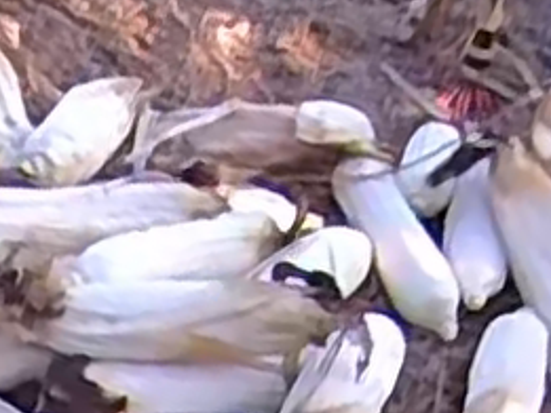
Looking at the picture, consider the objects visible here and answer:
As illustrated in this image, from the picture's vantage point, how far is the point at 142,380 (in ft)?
3.45

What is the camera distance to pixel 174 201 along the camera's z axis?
1.18 metres

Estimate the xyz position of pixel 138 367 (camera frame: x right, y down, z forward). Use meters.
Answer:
(-0.110, 0.129, 1.048)

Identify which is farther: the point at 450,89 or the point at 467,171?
the point at 450,89

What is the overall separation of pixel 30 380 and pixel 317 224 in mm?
325

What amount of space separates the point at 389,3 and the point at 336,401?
0.90 meters

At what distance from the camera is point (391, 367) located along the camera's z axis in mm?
1104

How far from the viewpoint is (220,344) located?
3.451 ft

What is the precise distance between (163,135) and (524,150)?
35.3cm

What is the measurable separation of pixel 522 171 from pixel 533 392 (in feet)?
0.70

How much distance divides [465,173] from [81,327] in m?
0.47

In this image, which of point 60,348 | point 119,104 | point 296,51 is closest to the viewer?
point 60,348

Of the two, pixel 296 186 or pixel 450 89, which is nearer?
pixel 296 186

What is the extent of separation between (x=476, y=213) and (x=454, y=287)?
3.17 inches

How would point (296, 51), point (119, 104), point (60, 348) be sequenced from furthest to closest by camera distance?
point (296, 51)
point (119, 104)
point (60, 348)

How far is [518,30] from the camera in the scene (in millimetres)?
1790

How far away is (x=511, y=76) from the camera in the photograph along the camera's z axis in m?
1.65

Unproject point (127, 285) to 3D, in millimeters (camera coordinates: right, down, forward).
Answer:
(-123, 66, 1092)

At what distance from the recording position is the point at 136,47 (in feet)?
5.09

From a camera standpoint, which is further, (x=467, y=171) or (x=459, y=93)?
(x=459, y=93)

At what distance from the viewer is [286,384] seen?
3.565ft

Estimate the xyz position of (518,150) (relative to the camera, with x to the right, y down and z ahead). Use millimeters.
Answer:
(233, -53, 1295)

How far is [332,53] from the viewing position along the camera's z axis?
1632 mm
